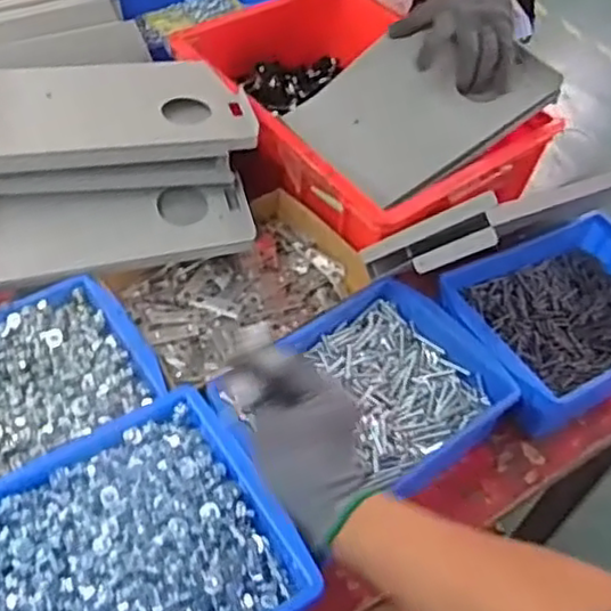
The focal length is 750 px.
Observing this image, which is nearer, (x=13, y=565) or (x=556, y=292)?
(x=13, y=565)

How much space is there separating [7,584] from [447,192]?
56.0 centimetres

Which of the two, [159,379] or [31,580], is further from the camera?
[159,379]

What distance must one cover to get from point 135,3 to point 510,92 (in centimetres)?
68.9

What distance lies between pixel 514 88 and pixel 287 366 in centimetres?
49.0

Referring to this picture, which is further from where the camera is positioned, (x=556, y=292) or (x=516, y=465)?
(x=556, y=292)

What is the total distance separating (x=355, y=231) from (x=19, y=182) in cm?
35.5

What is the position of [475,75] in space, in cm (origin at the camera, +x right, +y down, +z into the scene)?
(19.1, -26.0, 84.6)

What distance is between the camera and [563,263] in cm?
89.9

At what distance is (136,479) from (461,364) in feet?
1.104

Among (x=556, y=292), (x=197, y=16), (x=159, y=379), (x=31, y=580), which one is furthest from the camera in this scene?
(x=197, y=16)

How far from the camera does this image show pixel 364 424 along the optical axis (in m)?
0.714

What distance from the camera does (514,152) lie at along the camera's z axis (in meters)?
0.867

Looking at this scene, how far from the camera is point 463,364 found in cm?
76.5

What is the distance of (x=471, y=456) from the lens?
0.760 m

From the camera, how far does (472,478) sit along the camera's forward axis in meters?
0.751

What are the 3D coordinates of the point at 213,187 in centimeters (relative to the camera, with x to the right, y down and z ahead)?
(-10.1, -13.0, 80.8)

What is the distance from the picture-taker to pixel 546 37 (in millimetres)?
2600

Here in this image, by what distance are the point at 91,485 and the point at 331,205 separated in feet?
1.284

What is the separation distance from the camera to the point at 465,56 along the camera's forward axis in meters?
0.850

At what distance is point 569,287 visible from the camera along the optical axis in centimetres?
88.3

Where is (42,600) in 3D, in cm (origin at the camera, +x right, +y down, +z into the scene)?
(-19.5, 21.6, 56.5)

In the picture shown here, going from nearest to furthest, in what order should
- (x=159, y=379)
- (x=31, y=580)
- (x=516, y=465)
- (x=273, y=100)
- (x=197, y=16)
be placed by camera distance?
(x=31, y=580)
(x=159, y=379)
(x=516, y=465)
(x=273, y=100)
(x=197, y=16)
